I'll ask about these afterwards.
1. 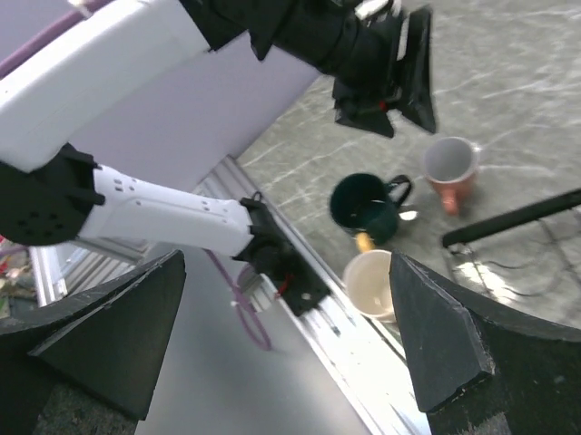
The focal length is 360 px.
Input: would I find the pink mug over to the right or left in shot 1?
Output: right
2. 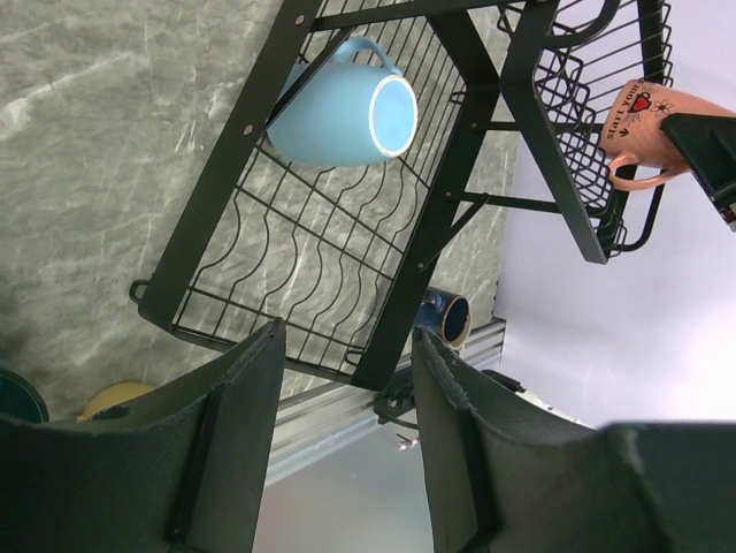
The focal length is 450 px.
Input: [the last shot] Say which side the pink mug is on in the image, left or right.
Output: right
